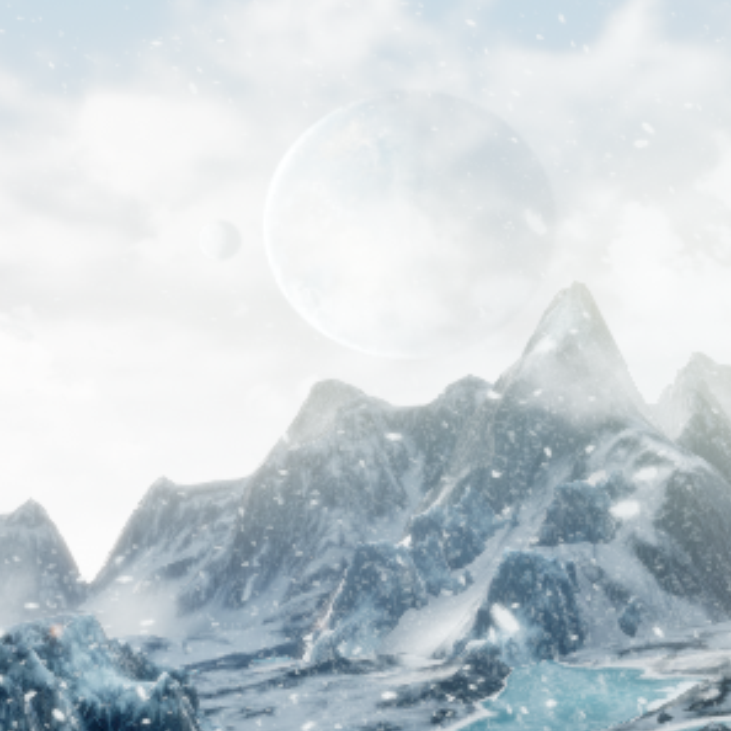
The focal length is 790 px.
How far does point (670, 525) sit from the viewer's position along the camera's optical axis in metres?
54.4

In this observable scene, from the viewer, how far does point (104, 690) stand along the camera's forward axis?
1003 inches

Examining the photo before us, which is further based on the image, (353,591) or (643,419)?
(643,419)

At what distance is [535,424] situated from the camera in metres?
75.6

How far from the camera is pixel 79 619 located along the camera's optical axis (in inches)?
1063

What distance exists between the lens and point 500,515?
7010cm

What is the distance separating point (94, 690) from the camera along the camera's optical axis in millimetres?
25353

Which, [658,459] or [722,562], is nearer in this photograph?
[722,562]

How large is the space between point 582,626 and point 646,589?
548cm

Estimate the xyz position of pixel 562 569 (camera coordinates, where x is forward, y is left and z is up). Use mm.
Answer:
(51237, -13235, -13252)

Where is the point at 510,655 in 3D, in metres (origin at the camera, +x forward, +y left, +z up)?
(45.45, -8.68, -16.17)

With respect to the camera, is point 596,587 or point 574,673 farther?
point 596,587

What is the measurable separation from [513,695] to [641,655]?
8.24 meters

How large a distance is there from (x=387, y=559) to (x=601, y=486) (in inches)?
676

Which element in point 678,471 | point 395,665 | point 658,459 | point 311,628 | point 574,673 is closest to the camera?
point 574,673

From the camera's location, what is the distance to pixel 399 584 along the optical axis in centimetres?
6029

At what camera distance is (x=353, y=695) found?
39.8 meters

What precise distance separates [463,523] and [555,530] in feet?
39.7

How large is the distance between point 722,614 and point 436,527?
25563 mm

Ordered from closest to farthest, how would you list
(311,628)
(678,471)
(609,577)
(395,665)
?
1. (395,665)
2. (609,577)
3. (678,471)
4. (311,628)

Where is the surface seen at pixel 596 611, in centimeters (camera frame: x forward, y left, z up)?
(4977, -1503, -1552)

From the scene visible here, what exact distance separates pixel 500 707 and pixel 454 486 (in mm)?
41553

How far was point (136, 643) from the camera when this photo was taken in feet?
251
